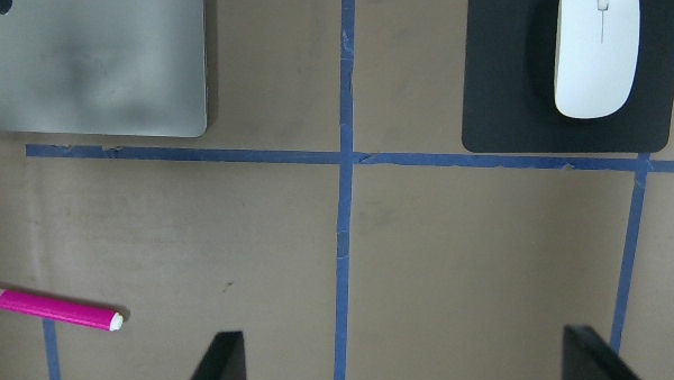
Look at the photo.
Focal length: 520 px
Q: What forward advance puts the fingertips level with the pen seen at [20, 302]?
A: 10.1 in
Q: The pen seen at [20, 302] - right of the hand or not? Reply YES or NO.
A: NO
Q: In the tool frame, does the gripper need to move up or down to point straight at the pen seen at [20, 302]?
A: down
